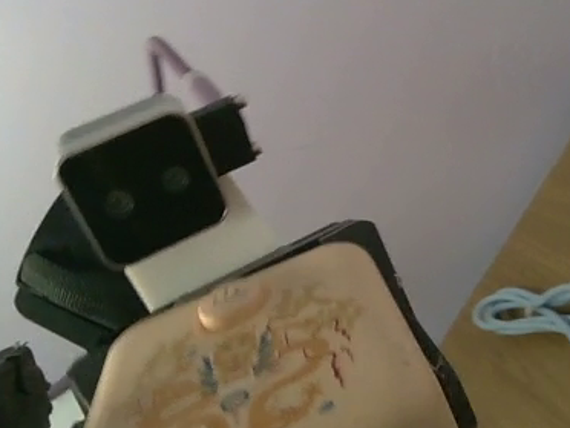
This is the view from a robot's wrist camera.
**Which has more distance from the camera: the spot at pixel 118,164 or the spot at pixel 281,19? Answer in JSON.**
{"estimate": "spot at pixel 281,19"}

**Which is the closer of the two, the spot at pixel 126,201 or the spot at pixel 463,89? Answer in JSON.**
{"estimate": "spot at pixel 126,201"}

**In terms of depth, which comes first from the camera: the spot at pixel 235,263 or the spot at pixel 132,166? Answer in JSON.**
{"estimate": "spot at pixel 132,166"}

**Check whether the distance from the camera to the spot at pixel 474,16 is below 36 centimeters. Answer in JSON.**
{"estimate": false}

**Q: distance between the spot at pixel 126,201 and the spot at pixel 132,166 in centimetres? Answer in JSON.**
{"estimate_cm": 1.1}

